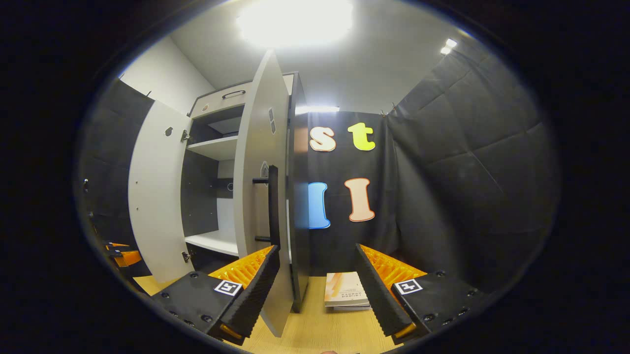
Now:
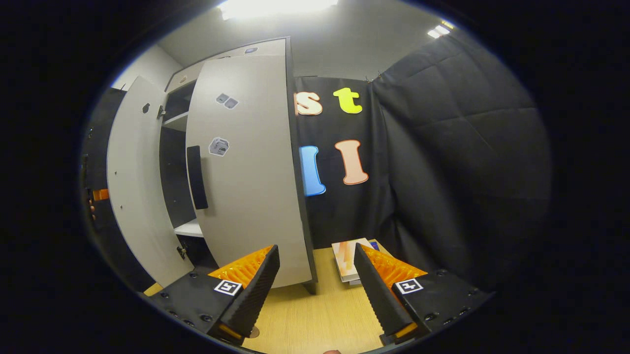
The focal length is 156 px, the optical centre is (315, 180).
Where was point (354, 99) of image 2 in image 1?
[368, 135]
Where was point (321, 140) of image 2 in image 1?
[331, 177]
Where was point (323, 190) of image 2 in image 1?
[327, 224]
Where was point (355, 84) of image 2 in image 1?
[370, 118]
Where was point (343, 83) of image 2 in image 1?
[358, 118]
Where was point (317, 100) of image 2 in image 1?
[331, 136]
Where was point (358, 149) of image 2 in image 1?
[367, 187]
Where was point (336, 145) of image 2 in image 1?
[346, 183]
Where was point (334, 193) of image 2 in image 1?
[339, 229]
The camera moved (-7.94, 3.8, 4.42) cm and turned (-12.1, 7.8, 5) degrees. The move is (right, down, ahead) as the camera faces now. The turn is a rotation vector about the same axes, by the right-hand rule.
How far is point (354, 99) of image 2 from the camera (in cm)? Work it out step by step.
In image 1: (368, 135)
Lens distortion: too large to triangulate
Depth: about 99.3 cm
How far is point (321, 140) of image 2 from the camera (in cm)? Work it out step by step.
In image 1: (331, 177)
Lens distortion: small
Without the rotation = (331, 177) rotated by (12.1, -7.8, -5) degrees = (308, 143)
Disparity in x = 308 - 321 = -13 px
Pixels from centre = 308 - 315 = -7 px
Depth = (focal length * move right - pixels from centre * move ahead) / disparity = (156 * (-7.94) - (-7) * 4.42) / (-13) = (-1238.64 - (-30.94)) / (-13) = -1207.7 / (-13) = 92.9 cm
